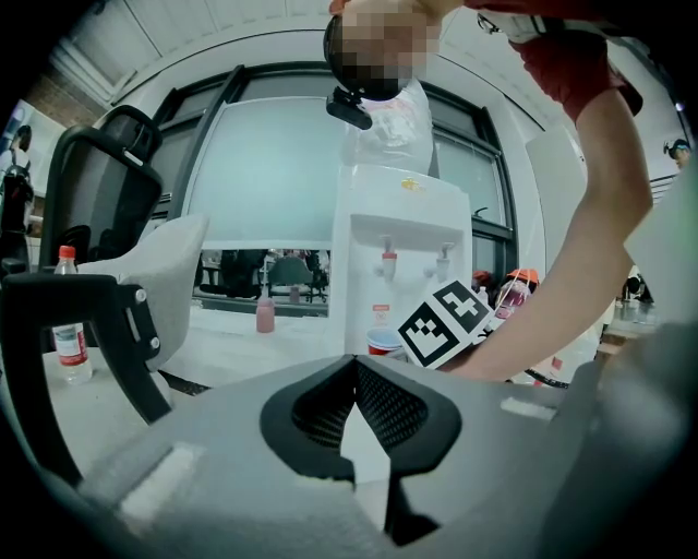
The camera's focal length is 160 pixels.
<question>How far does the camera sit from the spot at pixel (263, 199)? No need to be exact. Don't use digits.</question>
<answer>Eighty-eight centimetres</answer>
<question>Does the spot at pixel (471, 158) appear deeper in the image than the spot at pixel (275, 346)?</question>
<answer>Yes</answer>
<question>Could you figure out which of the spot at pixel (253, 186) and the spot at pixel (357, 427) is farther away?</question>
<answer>The spot at pixel (253, 186)</answer>
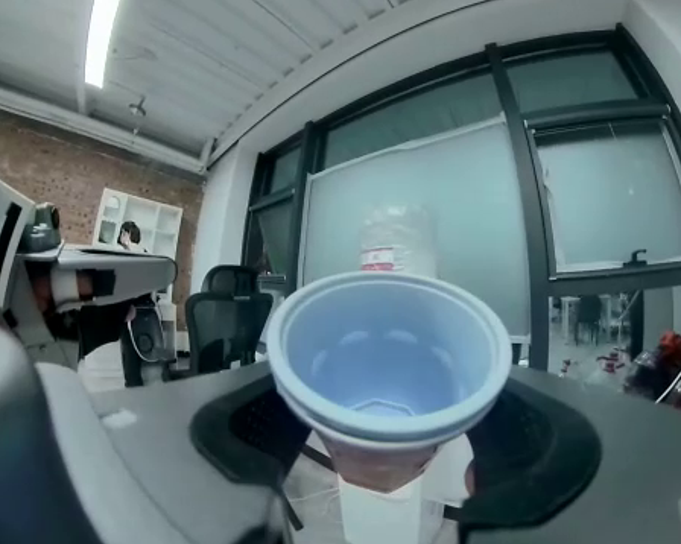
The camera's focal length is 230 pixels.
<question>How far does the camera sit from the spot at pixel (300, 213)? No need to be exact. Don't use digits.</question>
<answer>One hundred ninety centimetres</answer>
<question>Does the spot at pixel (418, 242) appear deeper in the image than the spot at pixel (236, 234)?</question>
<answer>No</answer>
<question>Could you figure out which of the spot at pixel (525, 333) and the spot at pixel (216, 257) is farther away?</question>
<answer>The spot at pixel (216, 257)</answer>
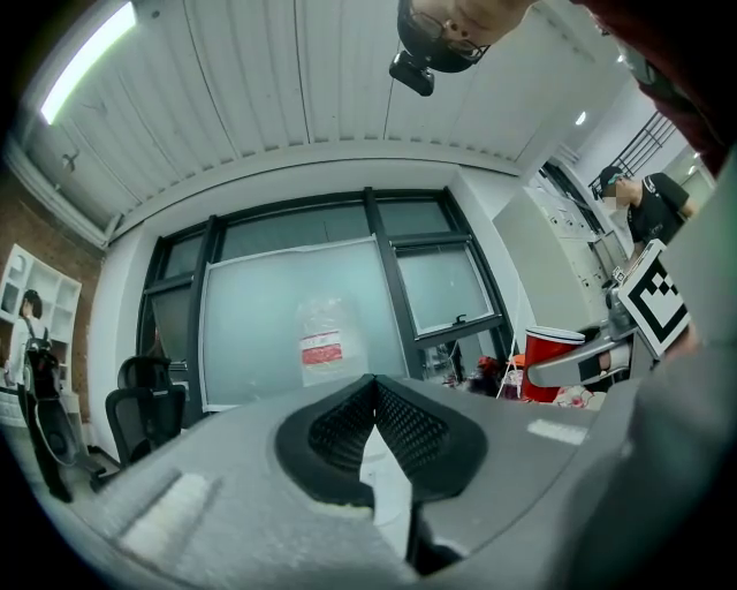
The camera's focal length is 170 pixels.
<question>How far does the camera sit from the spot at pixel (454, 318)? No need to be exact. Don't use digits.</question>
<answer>One hundred thirty centimetres</answer>
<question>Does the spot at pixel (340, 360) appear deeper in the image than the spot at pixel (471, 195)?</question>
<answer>No</answer>
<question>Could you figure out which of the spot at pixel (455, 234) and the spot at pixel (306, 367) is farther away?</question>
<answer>The spot at pixel (455, 234)</answer>
